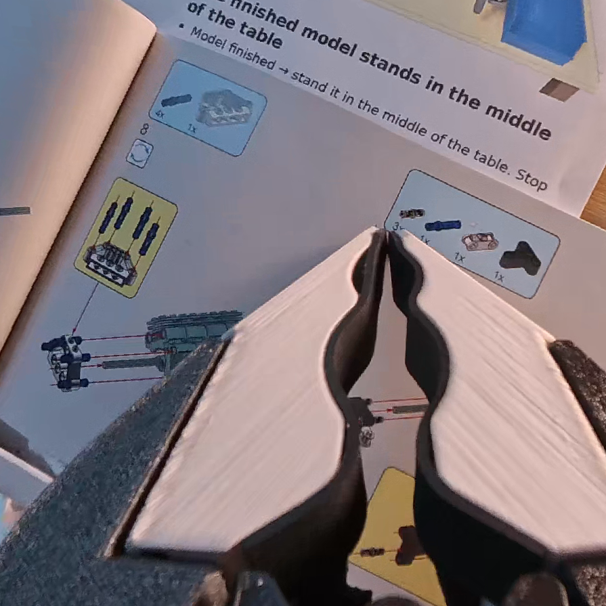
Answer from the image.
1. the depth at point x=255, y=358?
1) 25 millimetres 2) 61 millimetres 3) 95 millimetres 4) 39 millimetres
3)
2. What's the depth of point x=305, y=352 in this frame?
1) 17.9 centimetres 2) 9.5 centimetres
2)
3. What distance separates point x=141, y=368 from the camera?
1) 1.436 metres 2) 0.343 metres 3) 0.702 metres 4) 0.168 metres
4)
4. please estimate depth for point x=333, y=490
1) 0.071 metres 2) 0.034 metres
1)
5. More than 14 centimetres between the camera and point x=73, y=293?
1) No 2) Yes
2)
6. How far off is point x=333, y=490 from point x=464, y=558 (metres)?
0.020 metres.
